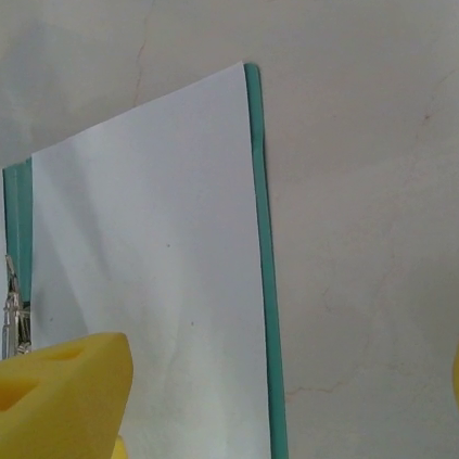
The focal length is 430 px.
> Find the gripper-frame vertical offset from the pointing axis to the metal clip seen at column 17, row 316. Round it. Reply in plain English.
The up/down move of the end effector in its own frame that lines it up with the metal clip seen at column 17, row 316 is 13 centimeters down.
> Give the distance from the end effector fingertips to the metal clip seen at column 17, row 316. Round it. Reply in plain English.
Measured at the fingertips, my distance to the metal clip seen at column 17, row 316 is 27 centimeters.
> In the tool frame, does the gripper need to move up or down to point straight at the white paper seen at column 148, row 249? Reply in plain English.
To aim directly at the white paper seen at column 148, row 249, the end effector must shift, in its own frame, down.
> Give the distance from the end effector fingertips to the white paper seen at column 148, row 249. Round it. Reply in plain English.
Measured at the fingertips, my distance to the white paper seen at column 148, row 249 is 15 centimeters.
